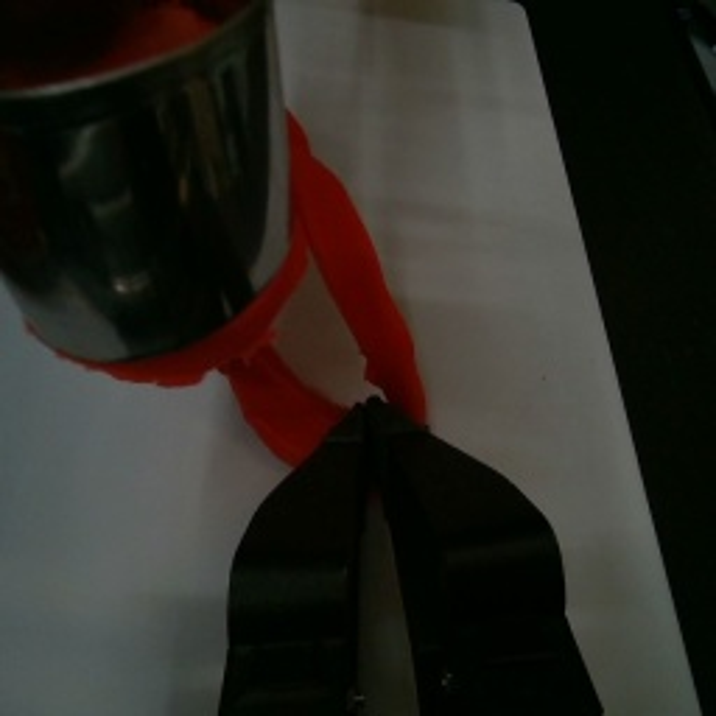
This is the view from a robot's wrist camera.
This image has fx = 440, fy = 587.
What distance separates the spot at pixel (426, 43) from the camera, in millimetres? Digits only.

225

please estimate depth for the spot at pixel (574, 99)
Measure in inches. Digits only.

8.8

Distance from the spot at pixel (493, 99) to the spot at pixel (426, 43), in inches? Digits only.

1.7

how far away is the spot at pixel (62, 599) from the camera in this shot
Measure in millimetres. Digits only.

123

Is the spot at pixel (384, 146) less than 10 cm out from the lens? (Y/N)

N.

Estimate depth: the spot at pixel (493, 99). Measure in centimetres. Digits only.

21.5

